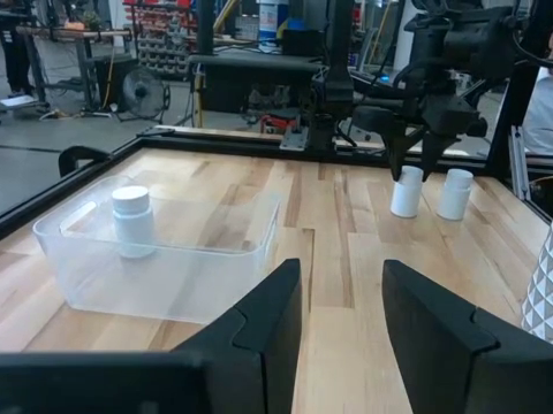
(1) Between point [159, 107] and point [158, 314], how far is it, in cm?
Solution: Roughly 312.6 centimetres.
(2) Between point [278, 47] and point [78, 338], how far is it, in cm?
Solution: Roughly 105.9 centimetres.
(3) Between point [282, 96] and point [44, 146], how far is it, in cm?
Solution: Roughly 236.5 centimetres.
